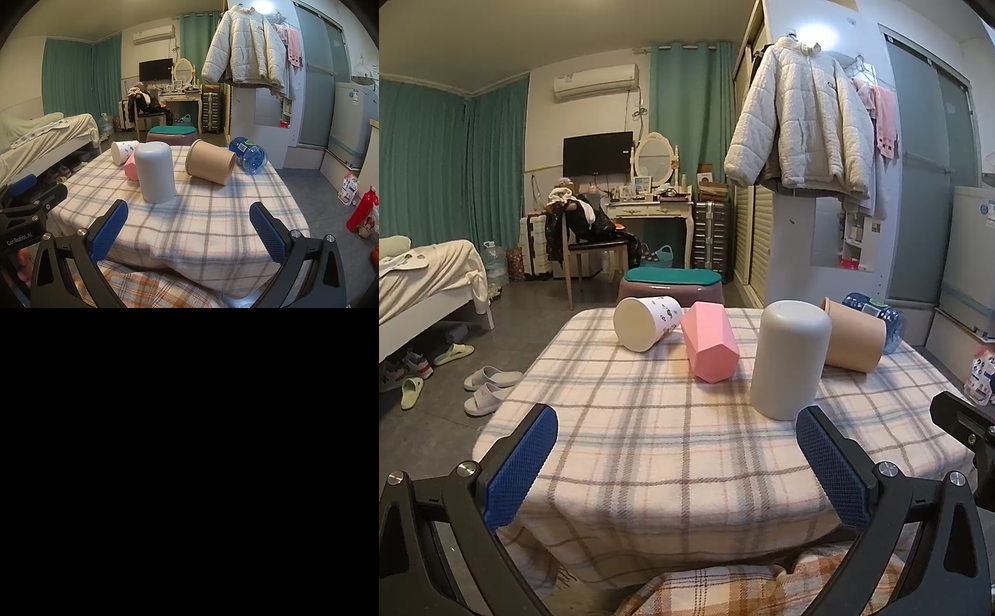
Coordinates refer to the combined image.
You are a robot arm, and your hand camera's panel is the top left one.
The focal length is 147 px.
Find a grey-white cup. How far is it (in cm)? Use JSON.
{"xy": [155, 175], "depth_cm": 24.2}
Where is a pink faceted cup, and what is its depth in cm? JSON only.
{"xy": [131, 169], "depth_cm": 31.5}
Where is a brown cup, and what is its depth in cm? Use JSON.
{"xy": [210, 163], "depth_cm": 28.7}
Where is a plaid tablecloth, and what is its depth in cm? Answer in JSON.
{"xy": [213, 213], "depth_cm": 23.8}
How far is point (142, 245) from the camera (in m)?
0.178
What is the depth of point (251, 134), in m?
1.241
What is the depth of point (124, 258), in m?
0.192
